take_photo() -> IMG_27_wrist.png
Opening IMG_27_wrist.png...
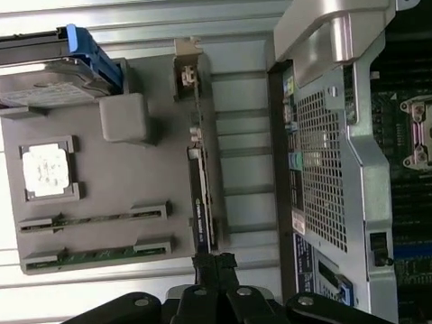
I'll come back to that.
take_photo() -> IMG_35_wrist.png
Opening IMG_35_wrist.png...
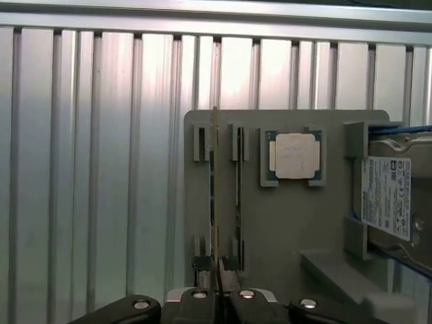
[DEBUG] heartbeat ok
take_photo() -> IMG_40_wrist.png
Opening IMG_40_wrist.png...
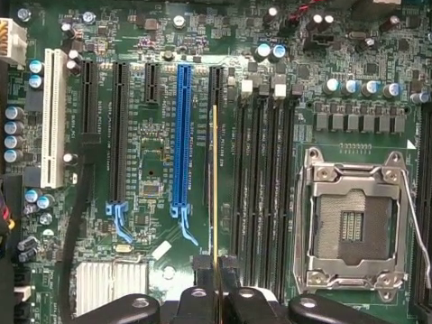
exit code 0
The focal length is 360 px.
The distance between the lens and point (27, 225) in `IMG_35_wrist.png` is 13.7 inches.
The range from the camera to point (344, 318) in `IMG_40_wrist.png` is 3.8 inches.
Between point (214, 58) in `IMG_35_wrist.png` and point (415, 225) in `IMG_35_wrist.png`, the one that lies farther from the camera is point (214, 58) in `IMG_35_wrist.png`.
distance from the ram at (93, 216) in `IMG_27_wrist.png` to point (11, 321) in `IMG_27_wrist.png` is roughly 5.8 inches
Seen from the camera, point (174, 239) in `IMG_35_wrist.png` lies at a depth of 14.2 inches.
